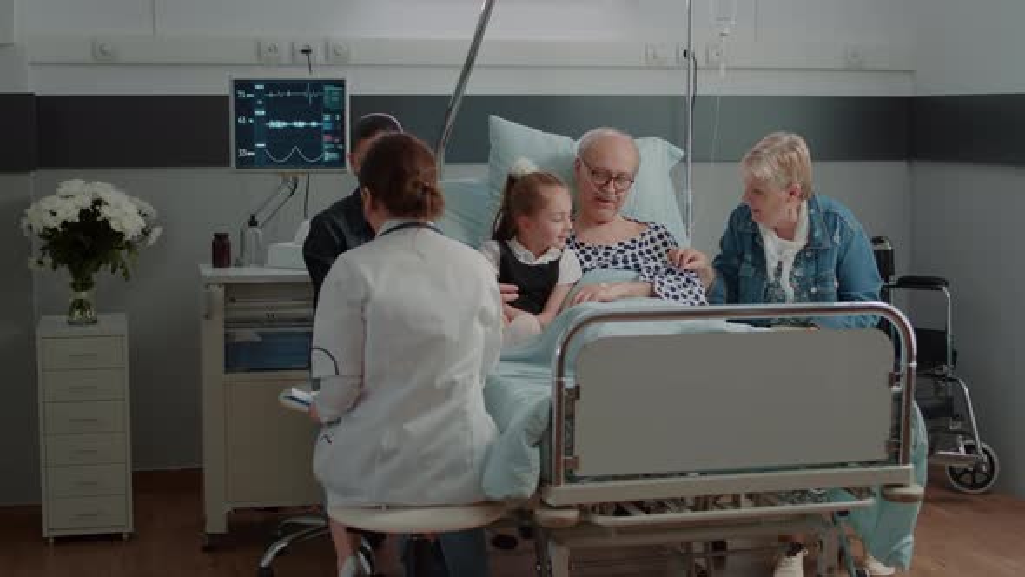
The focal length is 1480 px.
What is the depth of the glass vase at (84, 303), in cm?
475.4
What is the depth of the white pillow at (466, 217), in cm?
446.1
